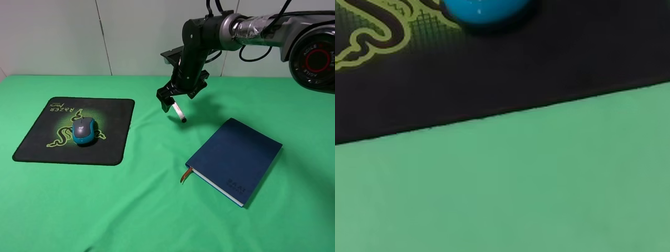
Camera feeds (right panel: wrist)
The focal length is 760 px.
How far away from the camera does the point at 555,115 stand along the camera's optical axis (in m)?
0.408

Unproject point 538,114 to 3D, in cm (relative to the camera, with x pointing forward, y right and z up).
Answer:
(40.8, 2.0, 0.6)

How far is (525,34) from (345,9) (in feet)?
0.346

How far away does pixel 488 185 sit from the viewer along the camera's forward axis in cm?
38.6

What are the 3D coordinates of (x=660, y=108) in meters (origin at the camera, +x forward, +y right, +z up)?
(0.413, 0.085, 0.010)

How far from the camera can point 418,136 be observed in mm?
399

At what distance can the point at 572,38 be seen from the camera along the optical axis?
433mm

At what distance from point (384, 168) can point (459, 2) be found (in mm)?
101

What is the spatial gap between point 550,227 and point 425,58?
0.120 metres

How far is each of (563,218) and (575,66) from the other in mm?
91

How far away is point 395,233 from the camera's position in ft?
1.221

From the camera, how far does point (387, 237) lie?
37.1 centimetres

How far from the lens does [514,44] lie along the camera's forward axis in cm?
43.0

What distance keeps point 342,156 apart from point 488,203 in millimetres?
80

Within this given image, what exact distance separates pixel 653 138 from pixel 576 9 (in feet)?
0.303

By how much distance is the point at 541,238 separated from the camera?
0.373 meters

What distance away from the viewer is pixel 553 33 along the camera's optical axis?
43.5 centimetres

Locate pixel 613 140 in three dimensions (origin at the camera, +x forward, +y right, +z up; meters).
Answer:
(0.402, 0.059, -0.008)
